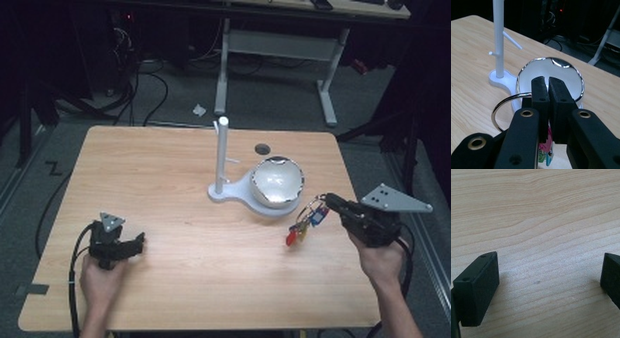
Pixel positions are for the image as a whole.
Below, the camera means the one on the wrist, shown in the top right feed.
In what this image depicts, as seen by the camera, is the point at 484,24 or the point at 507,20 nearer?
the point at 484,24

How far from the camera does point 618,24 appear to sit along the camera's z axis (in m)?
1.54

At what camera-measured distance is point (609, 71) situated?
1.65 metres

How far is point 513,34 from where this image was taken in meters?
0.62

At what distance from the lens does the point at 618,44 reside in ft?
4.99

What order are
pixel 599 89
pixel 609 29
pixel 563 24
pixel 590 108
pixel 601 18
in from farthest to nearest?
pixel 563 24 > pixel 601 18 > pixel 609 29 > pixel 599 89 > pixel 590 108

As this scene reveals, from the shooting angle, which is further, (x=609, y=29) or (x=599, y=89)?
(x=609, y=29)

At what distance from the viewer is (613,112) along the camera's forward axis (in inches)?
14.95

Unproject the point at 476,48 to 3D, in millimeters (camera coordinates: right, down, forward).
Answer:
(-201, -120, 513)

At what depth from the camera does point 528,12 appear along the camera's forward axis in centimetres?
164.7

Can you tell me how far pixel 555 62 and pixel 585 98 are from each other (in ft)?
0.51

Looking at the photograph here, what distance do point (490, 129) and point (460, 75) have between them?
0.629 ft

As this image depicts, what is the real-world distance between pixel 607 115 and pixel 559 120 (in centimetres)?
33.6

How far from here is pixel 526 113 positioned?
7.5 centimetres

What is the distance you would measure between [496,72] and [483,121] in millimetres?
133

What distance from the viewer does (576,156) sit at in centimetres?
6.9

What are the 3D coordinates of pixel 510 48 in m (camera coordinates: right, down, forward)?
(-0.089, -0.129, 0.542)
